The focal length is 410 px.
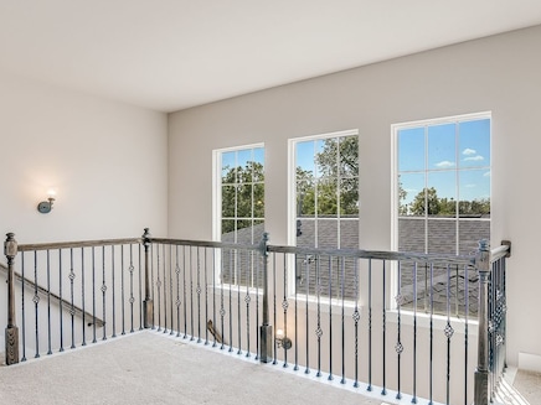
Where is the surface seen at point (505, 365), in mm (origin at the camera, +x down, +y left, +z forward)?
(1308, -1879, 3104)

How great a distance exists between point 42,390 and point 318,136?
335cm

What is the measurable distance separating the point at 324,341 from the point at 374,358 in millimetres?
601

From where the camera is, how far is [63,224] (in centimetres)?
493

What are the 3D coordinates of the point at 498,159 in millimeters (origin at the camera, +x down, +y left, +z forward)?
(-357, -1886, 3274)

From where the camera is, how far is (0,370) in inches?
122

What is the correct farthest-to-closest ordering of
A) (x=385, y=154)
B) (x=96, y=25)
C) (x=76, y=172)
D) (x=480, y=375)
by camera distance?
(x=76, y=172)
(x=385, y=154)
(x=96, y=25)
(x=480, y=375)

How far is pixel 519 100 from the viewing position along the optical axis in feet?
10.4

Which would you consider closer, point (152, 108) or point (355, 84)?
point (355, 84)

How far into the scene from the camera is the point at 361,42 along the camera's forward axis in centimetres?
352

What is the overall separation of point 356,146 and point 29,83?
3.66m

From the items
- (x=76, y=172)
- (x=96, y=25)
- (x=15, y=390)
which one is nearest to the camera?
(x=15, y=390)

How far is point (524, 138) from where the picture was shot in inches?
124

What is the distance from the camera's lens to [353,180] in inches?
169

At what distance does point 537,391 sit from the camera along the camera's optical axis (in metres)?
2.64

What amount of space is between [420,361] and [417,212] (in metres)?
1.40

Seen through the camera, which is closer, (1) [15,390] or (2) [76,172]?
(1) [15,390]

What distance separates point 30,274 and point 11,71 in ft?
7.13

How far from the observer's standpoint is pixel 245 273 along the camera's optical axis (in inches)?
208

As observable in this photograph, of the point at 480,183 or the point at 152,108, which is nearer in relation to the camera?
the point at 480,183

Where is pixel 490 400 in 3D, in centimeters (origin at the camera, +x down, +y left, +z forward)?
(123, -137, 241)

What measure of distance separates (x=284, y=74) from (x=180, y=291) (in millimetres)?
3376

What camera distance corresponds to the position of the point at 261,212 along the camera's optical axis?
511 cm
